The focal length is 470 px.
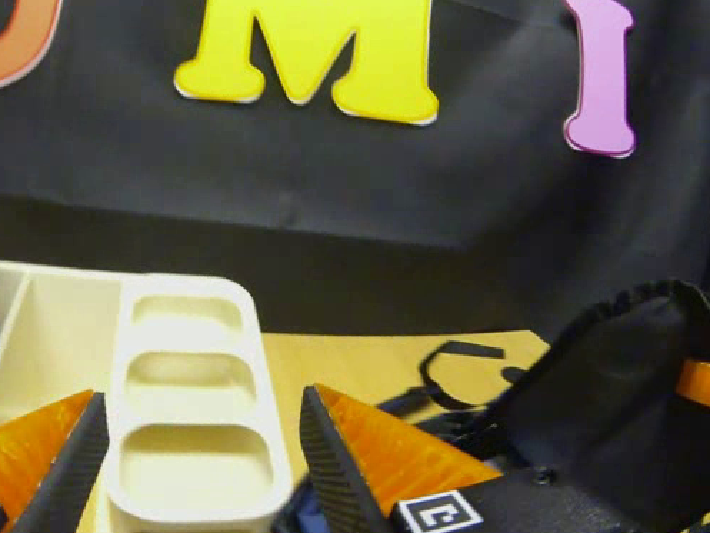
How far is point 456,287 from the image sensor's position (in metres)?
0.688

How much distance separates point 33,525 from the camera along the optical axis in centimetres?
6.1

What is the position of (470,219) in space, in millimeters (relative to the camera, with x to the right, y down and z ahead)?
(166, -69, 630)

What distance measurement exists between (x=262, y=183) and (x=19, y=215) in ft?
1.038

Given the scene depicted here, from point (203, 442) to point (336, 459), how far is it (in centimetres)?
16.7

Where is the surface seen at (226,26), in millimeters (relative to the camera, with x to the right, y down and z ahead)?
(-135, -321, 455)

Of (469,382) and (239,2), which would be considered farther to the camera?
(469,382)

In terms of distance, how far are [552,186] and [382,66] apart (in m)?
0.322

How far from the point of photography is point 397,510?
80 mm

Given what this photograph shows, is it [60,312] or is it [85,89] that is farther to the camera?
[85,89]

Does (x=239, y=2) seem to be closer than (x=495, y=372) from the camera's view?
Yes

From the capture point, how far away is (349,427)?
128 mm

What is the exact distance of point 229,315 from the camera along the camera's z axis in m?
0.327

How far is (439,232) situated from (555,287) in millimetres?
260

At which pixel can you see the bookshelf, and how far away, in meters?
[189,429], 0.242 meters

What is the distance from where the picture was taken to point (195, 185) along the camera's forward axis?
51.1cm

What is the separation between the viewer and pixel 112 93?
0.445 meters

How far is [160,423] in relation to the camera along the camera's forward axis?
0.234m
